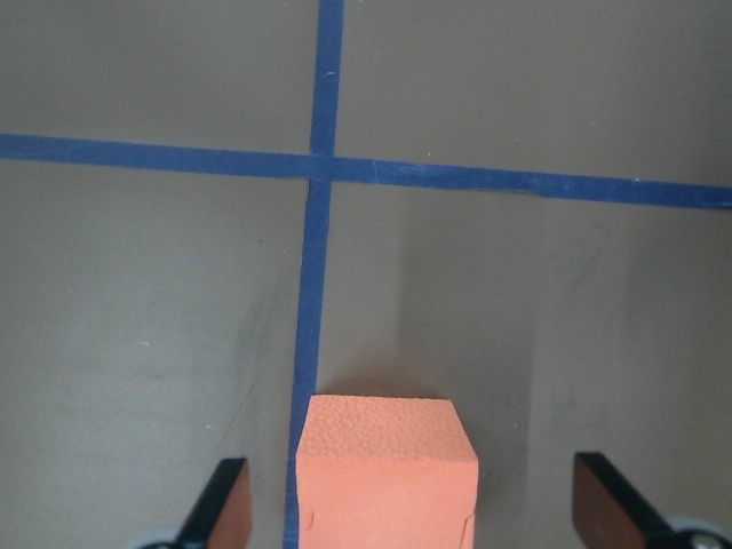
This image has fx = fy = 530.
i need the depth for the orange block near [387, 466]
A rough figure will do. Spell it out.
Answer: seventeen centimetres
